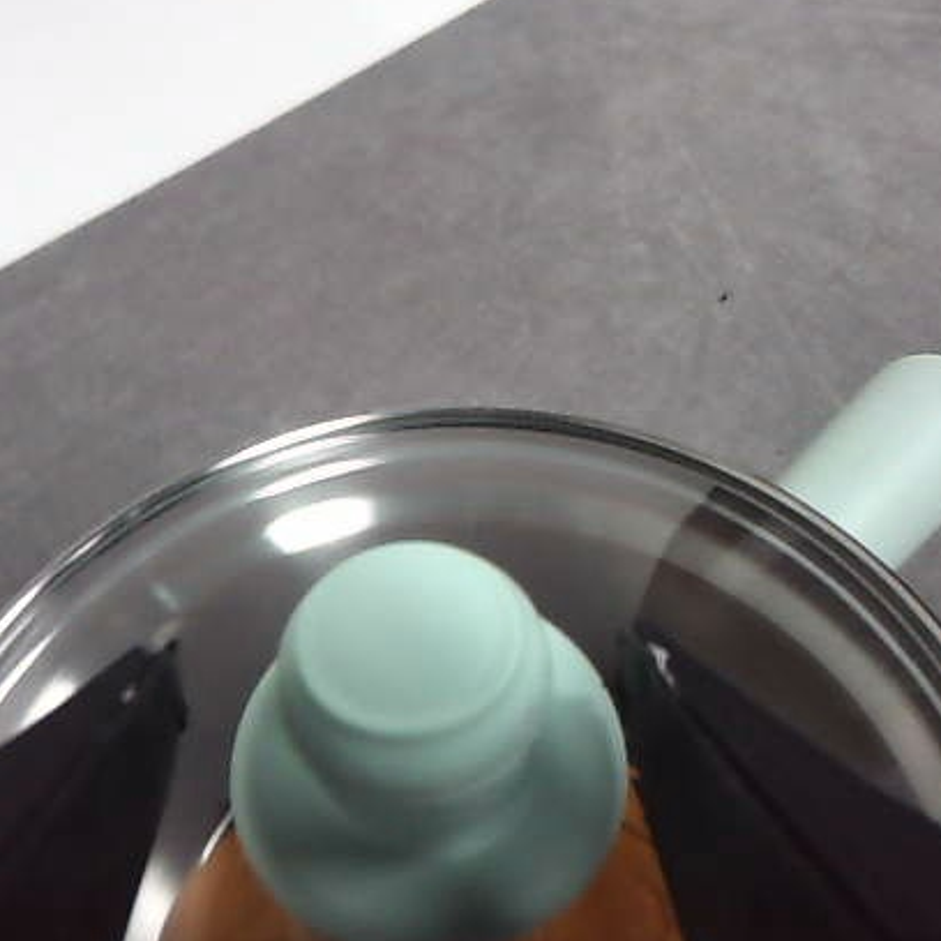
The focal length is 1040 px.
Please tell me the depth of the mint-green knob near (x=423, y=746) as seen from the camera.
11.0 cm.
